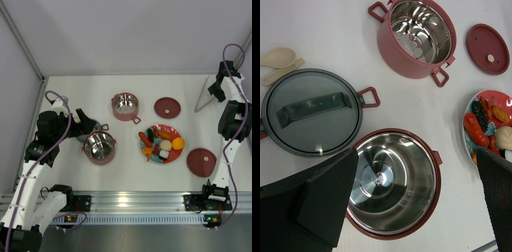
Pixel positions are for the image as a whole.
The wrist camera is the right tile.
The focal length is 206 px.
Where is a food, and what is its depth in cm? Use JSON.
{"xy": [498, 131], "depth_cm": 47.3}
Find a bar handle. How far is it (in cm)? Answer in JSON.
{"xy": [309, 113], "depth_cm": 28.8}
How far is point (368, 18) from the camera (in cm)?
40.5
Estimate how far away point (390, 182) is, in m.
0.348
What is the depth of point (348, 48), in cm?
37.6
